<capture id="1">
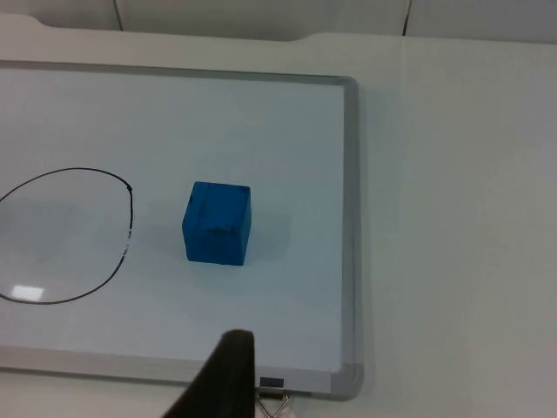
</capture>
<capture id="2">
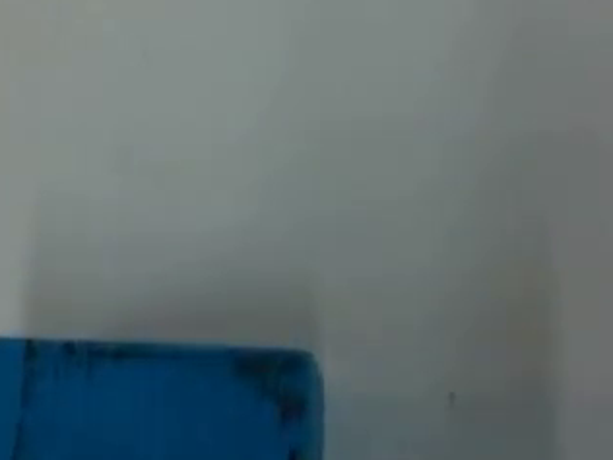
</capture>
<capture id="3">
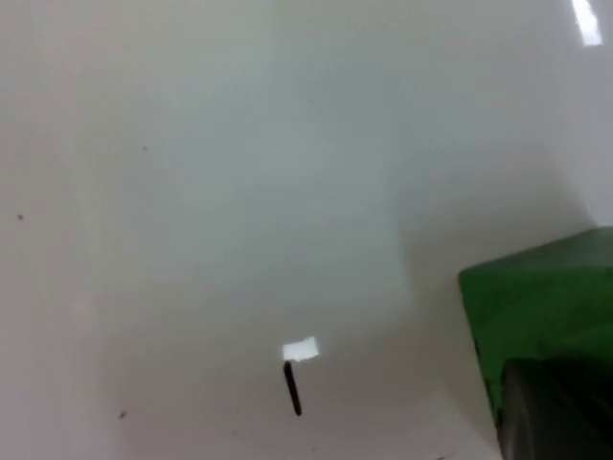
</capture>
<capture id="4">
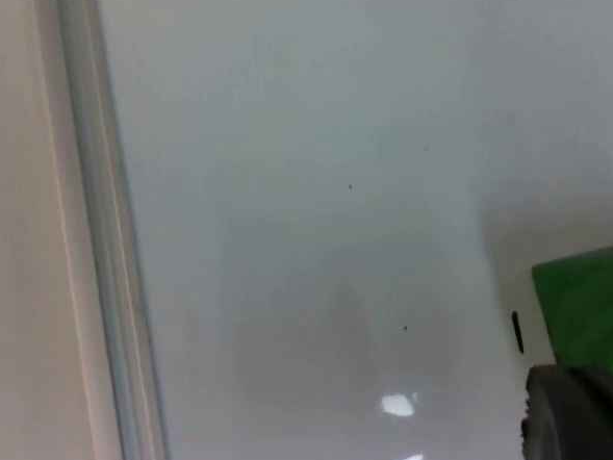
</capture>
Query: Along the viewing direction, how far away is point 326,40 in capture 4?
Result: 8.2in
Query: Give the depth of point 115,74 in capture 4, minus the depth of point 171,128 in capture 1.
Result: -15.3in
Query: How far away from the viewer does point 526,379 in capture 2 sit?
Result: 7.6in
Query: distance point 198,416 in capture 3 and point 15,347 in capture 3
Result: 1.6in
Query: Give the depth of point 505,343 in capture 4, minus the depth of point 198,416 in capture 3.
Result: 2.6in
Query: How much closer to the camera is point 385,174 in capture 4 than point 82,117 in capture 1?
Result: 15.3in
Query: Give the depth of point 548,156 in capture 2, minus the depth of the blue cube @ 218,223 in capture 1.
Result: -8.8in
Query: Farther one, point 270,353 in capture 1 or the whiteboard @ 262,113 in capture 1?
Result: The whiteboard @ 262,113 in capture 1
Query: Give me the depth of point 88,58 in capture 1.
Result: 26.6in
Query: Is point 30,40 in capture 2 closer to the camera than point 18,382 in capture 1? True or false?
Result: True
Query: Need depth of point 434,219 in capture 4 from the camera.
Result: 8.0in
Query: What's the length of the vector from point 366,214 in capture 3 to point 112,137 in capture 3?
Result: 2.5in
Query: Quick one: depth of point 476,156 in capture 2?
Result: 8.0in
